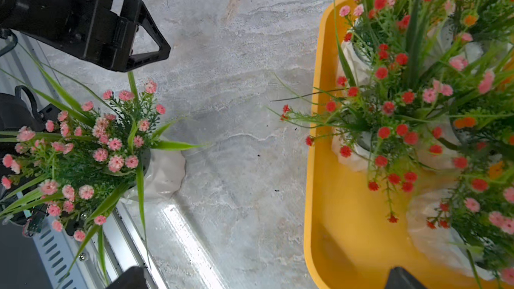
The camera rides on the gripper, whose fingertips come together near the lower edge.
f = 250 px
[request] The pink-flowered potted gypsophila at (74, 164) — how far ahead of the fingertips along the approach axis? Answer in centimetres. No need to be exact. Don't use digits.
[reply] fourteen centimetres
[request] You're trying to reach the pink-flowered potted gypsophila at (74, 164). Move left or right?
[reply] left
